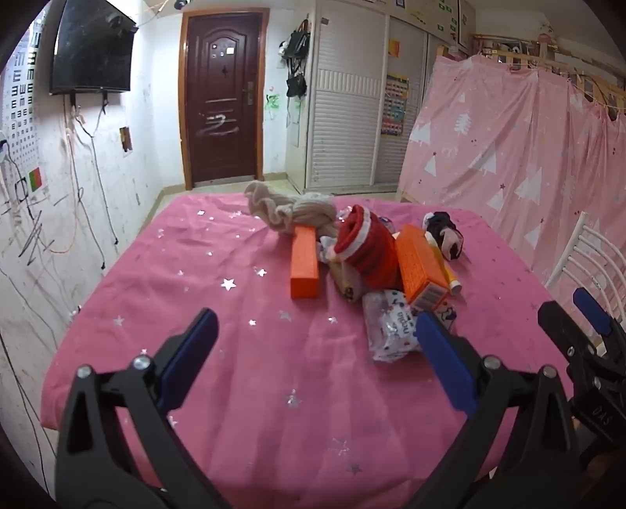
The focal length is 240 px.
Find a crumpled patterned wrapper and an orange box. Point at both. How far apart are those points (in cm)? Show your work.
Crumpled patterned wrapper: pixel (391, 329), depth ≈ 14.7 cm
Orange box: pixel (304, 266), depth ≈ 20.6 cm
Difference across the image ≈ 7.0 cm
Depth difference = 20.6 − 14.7 = 5.9 cm
Total distance = √(difference across the image² + depth difference²) = √(7.0² + 5.9²) = 9.2 cm
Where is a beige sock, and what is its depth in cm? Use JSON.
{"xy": [289, 209], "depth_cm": 25.8}
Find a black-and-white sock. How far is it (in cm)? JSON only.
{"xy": [444, 232], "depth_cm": 26.7}
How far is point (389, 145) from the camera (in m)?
2.368
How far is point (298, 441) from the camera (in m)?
0.105
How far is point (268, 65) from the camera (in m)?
1.947
